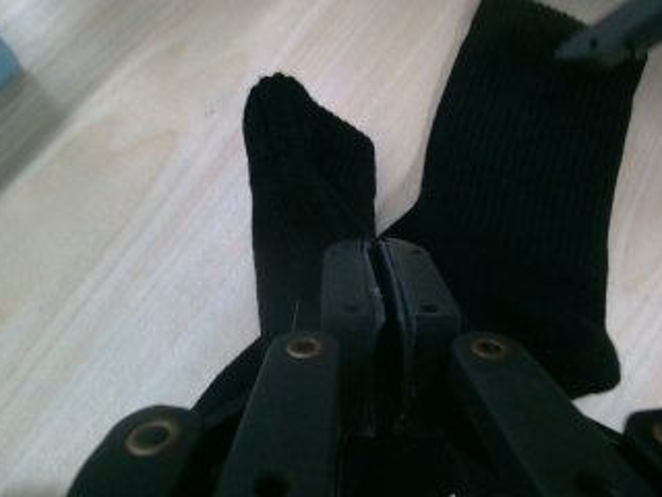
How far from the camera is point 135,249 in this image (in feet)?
0.497

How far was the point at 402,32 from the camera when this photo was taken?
0.181 m

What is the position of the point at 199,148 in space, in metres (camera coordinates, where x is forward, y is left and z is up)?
(0.161, 0.047, 0.036)

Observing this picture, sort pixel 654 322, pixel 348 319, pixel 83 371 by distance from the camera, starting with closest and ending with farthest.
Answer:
pixel 348 319 → pixel 83 371 → pixel 654 322

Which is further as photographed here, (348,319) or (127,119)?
(127,119)

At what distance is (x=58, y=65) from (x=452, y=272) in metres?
0.160

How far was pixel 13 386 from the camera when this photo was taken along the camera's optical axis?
5.47 inches

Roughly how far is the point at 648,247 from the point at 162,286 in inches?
7.09

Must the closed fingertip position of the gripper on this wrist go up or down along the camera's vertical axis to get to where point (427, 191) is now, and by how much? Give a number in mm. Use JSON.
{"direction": "up", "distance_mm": 28}

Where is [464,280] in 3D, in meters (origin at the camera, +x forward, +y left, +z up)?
(0.154, -0.046, -0.011)

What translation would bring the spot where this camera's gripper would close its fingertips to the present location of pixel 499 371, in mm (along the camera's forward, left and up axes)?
(-48, -16, -11)

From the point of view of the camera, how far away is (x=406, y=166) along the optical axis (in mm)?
169

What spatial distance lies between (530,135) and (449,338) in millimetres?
125

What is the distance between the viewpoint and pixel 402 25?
0.182 m

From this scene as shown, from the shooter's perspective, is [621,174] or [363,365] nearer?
[363,365]

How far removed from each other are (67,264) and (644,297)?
0.676ft

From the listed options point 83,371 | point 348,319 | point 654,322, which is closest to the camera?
point 348,319

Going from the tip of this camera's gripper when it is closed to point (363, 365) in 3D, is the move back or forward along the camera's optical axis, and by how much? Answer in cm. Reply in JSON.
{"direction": "back", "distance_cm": 3.5}

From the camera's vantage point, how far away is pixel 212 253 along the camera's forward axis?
15.4cm

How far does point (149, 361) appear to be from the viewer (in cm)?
14.5

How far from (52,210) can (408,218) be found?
0.123m

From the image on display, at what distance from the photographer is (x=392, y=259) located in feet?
0.311

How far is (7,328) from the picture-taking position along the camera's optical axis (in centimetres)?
14.2

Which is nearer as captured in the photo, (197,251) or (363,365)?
(363,365)

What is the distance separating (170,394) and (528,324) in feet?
0.393

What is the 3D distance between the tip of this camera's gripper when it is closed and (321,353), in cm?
4.6

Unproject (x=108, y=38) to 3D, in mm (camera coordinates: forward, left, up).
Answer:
(167, 83, 79)
